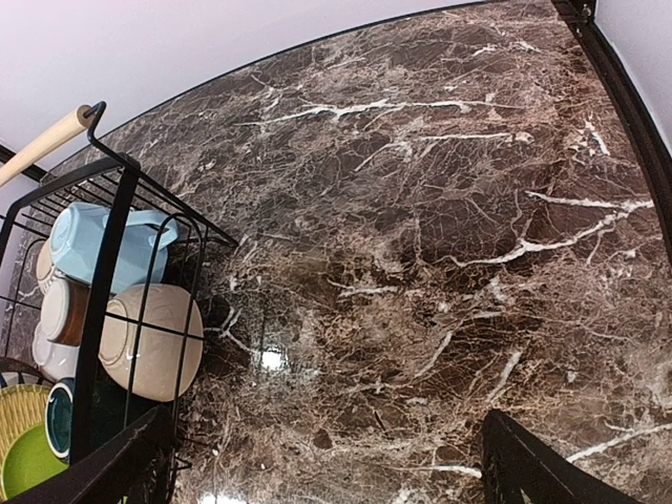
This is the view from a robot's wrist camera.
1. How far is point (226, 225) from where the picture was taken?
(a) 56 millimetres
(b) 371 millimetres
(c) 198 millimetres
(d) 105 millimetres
(b)
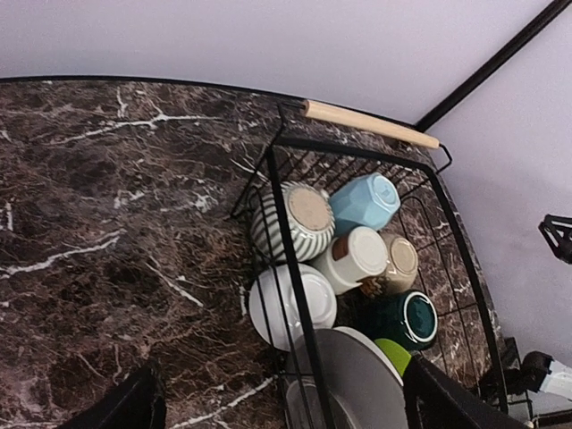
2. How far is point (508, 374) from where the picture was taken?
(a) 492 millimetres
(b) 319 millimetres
(a)
